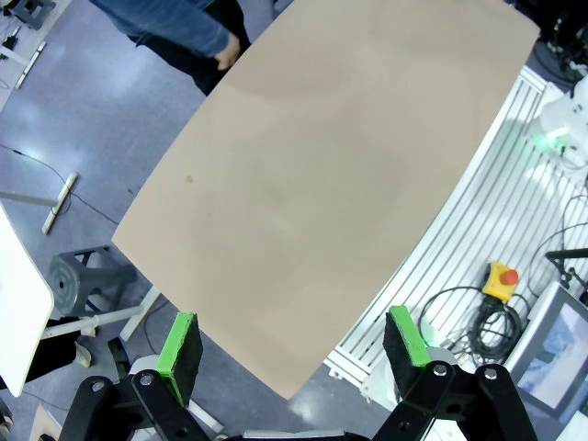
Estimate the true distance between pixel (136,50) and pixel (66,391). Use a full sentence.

A string stretched from pixel (136,50) to pixel (66,391) would measure 2.487m.

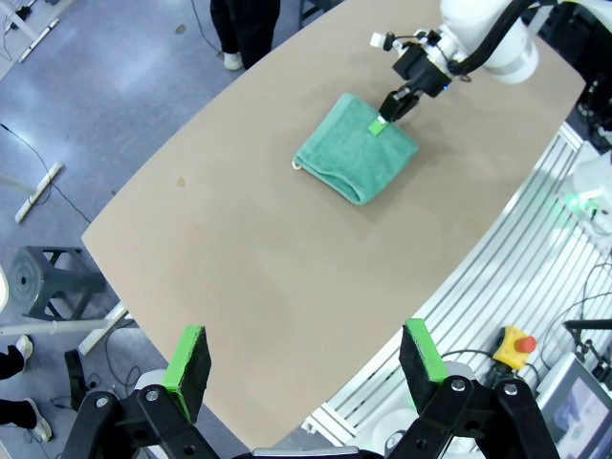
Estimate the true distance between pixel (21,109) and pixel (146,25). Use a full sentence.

A string stretched from pixel (21,109) to pixel (146,25) would measure 1.192m.

